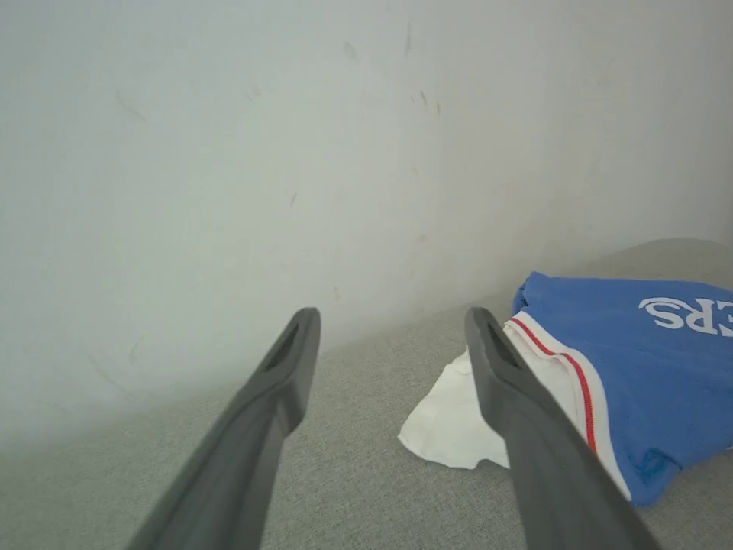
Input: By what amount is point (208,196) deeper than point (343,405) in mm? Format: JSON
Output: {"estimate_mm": 92}
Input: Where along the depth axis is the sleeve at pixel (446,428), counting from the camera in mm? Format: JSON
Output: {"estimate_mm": 255}
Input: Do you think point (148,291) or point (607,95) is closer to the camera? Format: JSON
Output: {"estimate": "point (148,291)"}
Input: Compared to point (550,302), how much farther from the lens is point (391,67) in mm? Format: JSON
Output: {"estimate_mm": 62}
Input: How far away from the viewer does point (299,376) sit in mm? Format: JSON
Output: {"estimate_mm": 87}
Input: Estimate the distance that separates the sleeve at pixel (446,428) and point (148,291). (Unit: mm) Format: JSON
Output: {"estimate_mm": 329}
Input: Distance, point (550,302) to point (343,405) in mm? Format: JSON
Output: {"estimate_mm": 195}
